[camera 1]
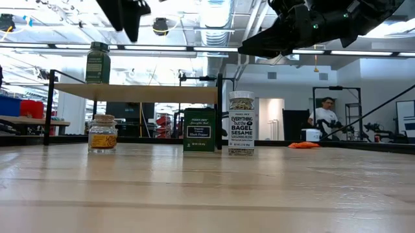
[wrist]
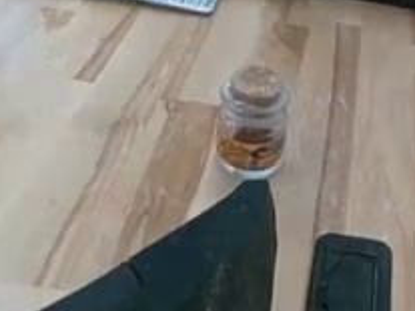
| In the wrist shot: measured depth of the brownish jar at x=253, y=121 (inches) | 15.0 |
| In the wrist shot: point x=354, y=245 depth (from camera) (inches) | 10.1 |
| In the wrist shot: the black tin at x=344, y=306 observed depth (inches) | 9.3 |
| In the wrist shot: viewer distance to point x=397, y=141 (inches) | 17.1 |
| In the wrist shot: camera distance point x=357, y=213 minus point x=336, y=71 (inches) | -4.4 |
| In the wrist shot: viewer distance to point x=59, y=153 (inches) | 16.5 |
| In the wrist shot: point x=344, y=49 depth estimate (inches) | 20.4 |
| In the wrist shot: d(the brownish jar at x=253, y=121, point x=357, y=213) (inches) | 3.2 |
